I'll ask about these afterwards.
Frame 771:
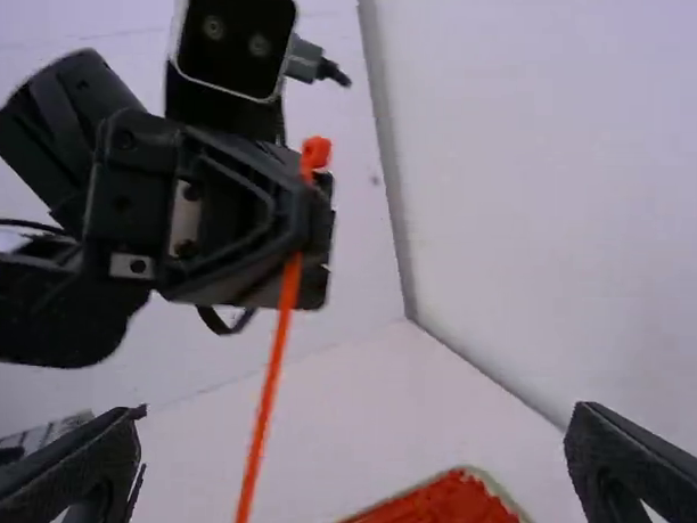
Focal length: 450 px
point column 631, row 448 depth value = 2.9 inches
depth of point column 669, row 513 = 2.6 inches
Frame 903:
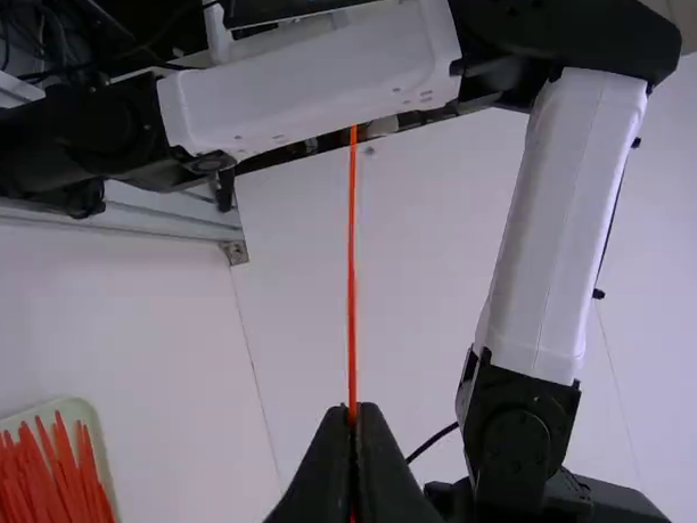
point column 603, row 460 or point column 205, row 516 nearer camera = Point column 205, row 516
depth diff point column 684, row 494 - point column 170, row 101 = 16.3 inches
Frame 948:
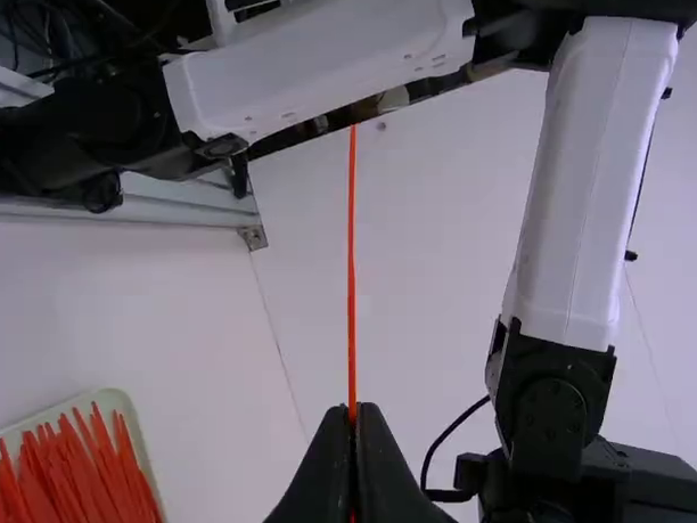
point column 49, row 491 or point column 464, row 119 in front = Point column 49, row 491
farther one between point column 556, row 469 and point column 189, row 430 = Point column 189, row 430
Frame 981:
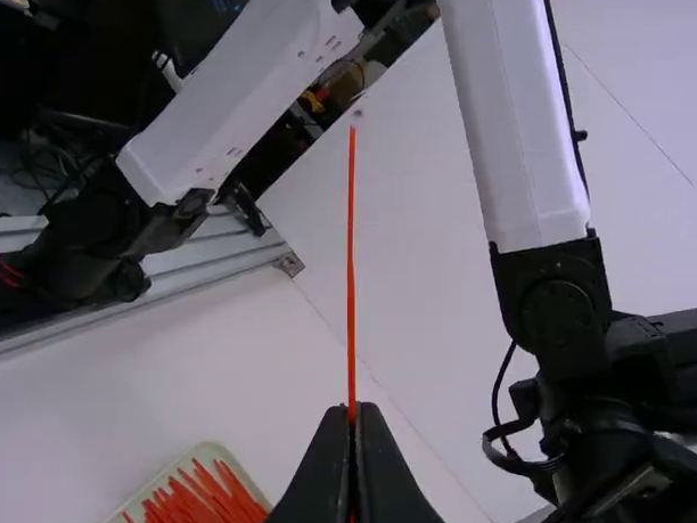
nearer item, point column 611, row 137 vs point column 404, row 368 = Point column 611, row 137
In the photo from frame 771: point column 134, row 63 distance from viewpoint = 26.1 inches
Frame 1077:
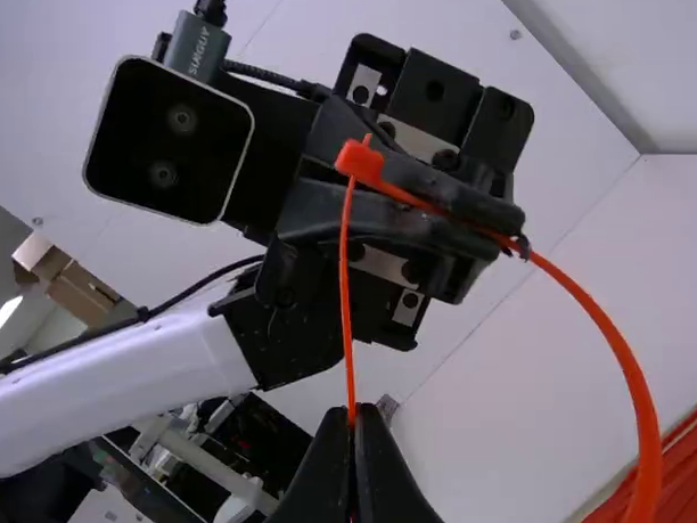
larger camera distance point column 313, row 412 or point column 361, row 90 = Point column 313, row 412
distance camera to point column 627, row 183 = 28.9 inches
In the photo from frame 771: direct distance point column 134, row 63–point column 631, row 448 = 30.2 inches
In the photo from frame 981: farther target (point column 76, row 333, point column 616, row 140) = Point column 616, row 140
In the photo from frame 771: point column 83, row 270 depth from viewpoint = 6.5 inches
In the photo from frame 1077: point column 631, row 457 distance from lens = 16.7 inches
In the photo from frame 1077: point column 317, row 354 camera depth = 9.5 inches
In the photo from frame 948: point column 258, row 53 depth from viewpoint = 10.8 inches
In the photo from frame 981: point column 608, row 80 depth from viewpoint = 25.7 inches
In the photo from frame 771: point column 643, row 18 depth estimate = 14.9 inches
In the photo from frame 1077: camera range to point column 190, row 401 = 10.1 inches
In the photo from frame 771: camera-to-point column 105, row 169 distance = 6.4 inches
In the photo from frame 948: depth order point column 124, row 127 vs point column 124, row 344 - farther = Point column 124, row 344
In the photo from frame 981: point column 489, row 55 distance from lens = 9.4 inches
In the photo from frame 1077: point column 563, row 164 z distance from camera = 29.3 inches
